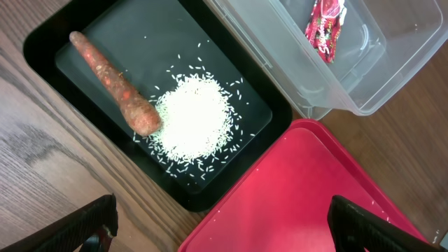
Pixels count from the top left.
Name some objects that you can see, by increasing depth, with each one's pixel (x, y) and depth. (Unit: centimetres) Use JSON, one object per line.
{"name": "orange carrot", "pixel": [138, 113], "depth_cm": 25.5}
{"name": "black tray", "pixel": [151, 40], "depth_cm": 28.6}
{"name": "white rice pile", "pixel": [195, 116], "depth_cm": 30.4}
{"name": "red candy wrapper", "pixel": [323, 31], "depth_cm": 32.0}
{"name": "red plastic tray", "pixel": [282, 201], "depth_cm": 34.3}
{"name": "clear plastic container", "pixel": [381, 45], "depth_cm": 34.6}

